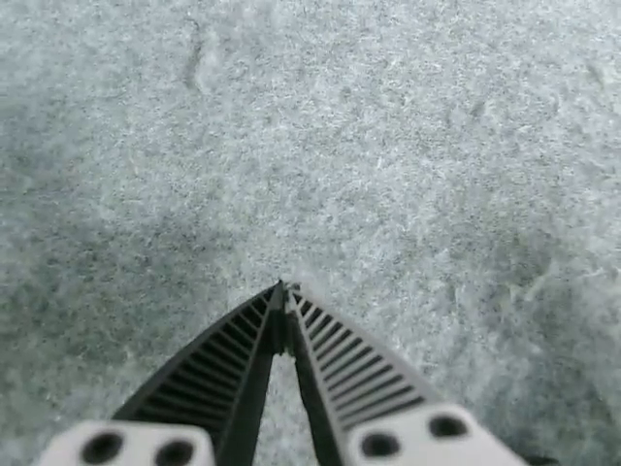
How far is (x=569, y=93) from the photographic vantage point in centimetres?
23.5

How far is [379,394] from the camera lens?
8.6 cm

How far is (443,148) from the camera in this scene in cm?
21.5

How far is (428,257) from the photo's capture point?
0.632 ft

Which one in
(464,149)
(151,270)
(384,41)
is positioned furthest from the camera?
(384,41)

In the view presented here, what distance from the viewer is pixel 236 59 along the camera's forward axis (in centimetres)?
22.5

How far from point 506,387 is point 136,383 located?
0.144m

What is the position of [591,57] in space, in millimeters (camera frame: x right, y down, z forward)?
(159, -99, 247)

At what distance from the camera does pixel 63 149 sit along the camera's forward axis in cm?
19.8

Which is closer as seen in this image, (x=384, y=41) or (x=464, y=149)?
(x=464, y=149)

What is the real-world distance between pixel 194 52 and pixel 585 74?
8.36 inches

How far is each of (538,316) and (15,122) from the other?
0.249 metres

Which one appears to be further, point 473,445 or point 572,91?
point 572,91

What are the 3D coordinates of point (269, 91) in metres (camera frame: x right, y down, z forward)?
(-0.021, -0.070, 0.219)

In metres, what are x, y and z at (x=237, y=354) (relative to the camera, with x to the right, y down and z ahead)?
(-0.017, 0.029, 0.104)

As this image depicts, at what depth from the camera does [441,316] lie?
7.22 inches

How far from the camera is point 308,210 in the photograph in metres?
0.197

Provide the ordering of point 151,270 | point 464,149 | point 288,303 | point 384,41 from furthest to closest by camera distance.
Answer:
point 384,41 → point 464,149 → point 151,270 → point 288,303

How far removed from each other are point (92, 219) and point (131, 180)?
0.024m

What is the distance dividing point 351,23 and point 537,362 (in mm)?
192

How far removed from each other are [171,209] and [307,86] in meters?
0.092

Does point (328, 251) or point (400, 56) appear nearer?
point (328, 251)

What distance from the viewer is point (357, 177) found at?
8.08 inches
